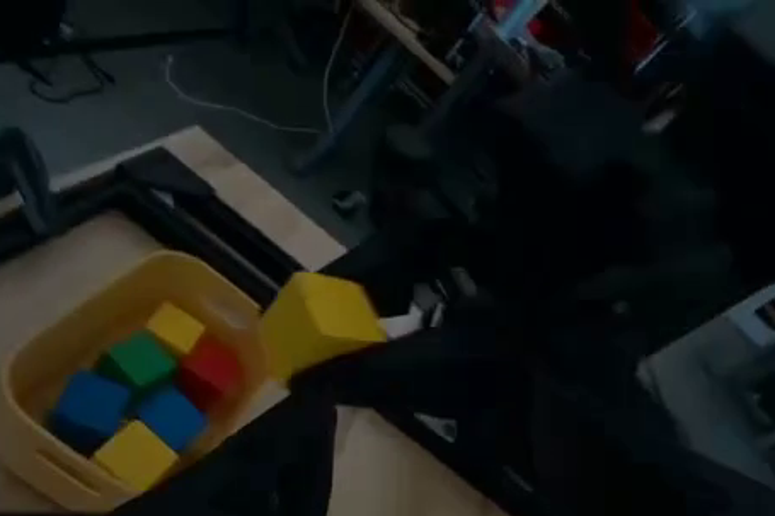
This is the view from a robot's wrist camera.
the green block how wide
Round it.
Around 0.03 m, I'd say.
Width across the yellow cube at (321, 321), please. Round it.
It measures about 0.04 m.
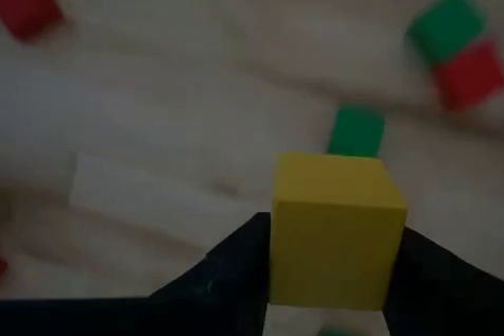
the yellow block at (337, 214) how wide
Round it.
Around 0.03 m, I'd say.
